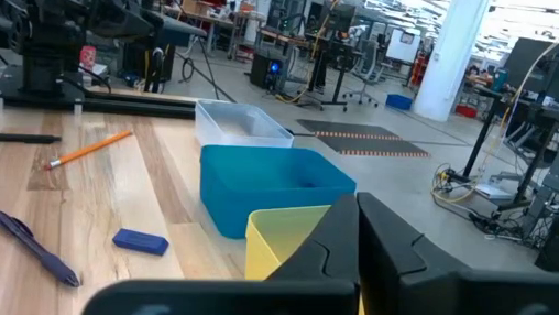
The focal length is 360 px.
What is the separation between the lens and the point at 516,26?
3.98 metres

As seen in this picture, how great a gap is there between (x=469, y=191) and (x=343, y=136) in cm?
116.0

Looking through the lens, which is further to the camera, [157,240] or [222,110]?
[222,110]

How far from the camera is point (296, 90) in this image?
172.65 inches

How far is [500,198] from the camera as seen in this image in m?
2.62

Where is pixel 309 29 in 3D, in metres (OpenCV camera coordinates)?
(0.357, -1.492, 4.108)

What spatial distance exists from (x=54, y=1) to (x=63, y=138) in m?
0.18

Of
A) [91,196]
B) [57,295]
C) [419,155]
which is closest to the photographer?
[57,295]

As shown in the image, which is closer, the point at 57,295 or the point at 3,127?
the point at 57,295

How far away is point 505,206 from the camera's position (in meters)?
2.36

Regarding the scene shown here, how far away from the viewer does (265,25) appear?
4.41m

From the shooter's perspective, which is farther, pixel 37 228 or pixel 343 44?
pixel 343 44

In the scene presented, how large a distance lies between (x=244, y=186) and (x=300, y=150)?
0.10m

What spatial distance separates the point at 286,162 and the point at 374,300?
491mm

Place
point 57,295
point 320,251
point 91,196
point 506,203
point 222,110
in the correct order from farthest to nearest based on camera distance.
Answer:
point 506,203, point 222,110, point 91,196, point 57,295, point 320,251

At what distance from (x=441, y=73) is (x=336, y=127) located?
1724mm

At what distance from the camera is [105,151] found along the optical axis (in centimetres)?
53.4

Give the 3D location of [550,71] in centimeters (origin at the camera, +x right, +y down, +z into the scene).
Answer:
(170.8, -54.4, 208.2)

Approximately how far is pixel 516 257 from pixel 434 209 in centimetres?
53.4

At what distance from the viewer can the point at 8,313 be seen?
27.9cm

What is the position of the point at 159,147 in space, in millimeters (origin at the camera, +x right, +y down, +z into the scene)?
(-191, -17, 590)

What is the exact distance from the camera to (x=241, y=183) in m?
0.54

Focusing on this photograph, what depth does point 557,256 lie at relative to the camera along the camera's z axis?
1.89m
